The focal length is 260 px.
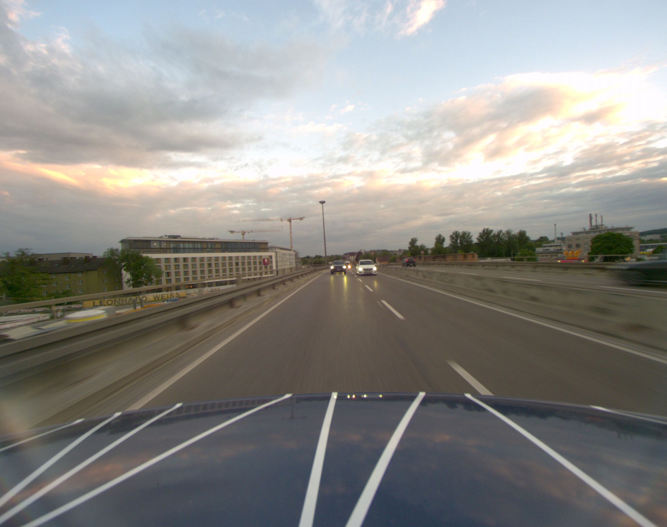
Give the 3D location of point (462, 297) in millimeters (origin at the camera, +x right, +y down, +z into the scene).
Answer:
(5069, 1336, 10161)

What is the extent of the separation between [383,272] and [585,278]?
17284 millimetres

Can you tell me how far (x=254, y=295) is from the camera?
10.4 meters

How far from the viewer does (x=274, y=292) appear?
1279 centimetres

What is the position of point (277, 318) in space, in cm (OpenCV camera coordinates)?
(-166, 162, 766)

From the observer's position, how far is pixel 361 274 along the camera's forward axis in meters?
28.1

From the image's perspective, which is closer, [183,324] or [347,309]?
[183,324]

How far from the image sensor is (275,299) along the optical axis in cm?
1085

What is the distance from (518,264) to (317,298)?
19.1 meters

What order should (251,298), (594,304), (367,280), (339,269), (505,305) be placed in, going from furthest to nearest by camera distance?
(339,269), (367,280), (251,298), (505,305), (594,304)

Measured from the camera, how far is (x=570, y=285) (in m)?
11.3

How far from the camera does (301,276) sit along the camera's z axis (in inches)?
883

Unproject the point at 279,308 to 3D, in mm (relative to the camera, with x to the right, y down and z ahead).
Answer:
(-1896, 1603, 9192)

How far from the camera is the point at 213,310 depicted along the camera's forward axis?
7.16 metres

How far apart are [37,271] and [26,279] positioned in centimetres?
599

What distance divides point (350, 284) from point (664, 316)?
1326 centimetres

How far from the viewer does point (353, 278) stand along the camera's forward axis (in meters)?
22.8

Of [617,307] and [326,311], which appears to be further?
[326,311]

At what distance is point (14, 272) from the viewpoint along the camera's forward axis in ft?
216

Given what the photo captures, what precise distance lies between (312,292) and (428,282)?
7135mm

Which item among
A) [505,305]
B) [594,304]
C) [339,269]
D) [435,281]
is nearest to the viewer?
[594,304]

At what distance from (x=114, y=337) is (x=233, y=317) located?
3607 millimetres

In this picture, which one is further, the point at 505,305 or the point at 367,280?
the point at 367,280
